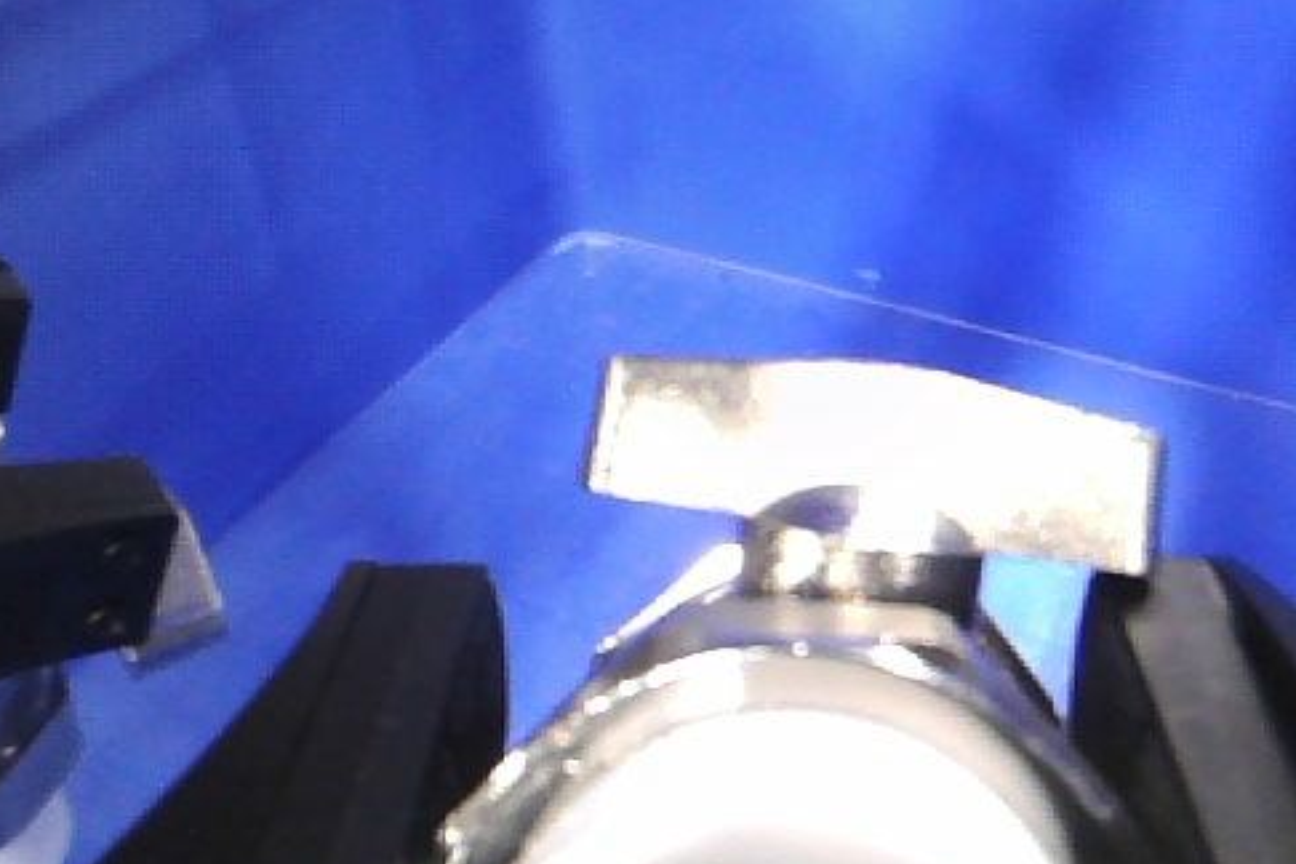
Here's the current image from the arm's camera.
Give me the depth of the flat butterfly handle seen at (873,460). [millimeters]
109
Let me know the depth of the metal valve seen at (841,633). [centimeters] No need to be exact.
10
